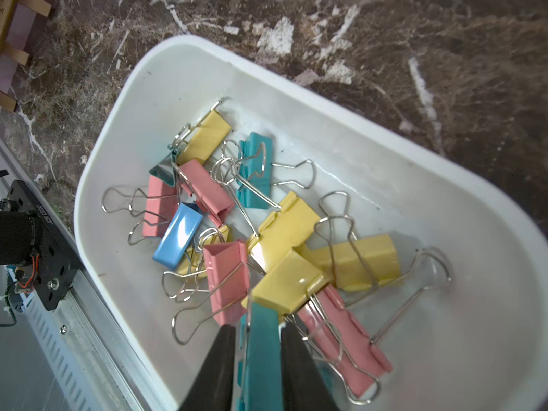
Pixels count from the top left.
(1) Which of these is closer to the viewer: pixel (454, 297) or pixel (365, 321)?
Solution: Pixel (454, 297)
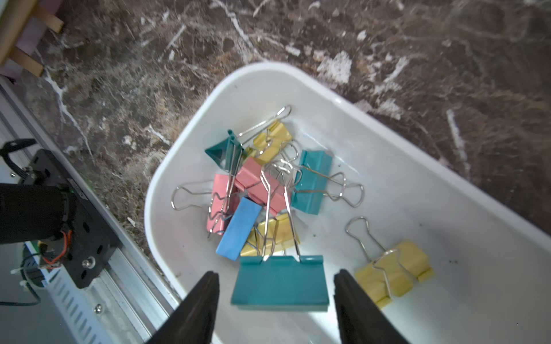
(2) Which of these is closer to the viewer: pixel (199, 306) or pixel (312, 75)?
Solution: Pixel (199, 306)
